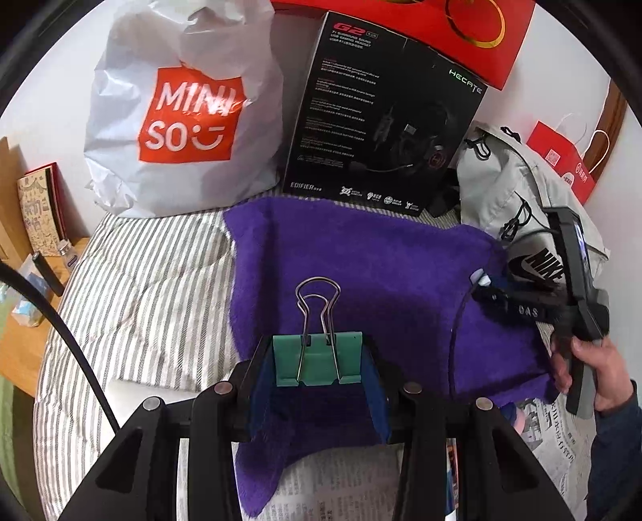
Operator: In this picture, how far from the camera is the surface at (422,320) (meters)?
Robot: 0.22 meters
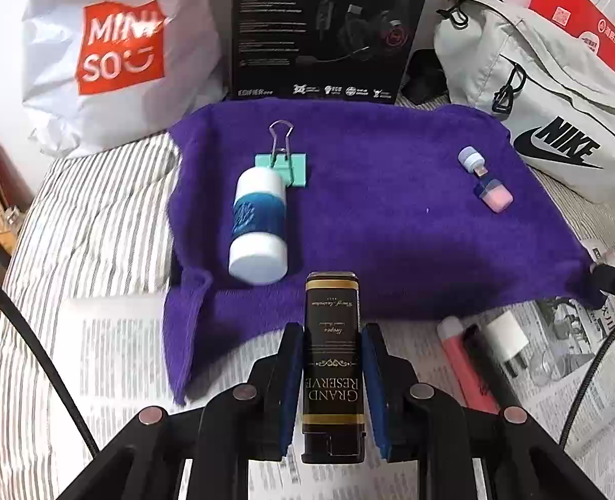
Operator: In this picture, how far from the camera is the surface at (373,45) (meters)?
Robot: 0.30 meters
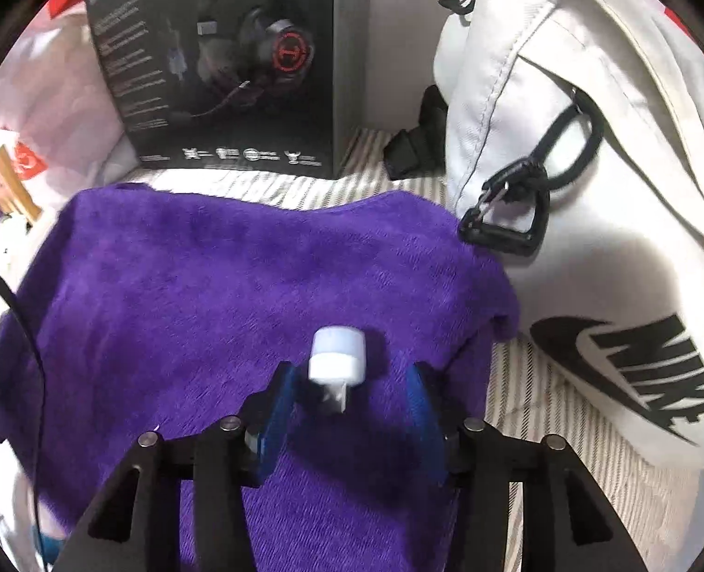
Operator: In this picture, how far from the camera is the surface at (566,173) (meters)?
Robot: 0.06 meters
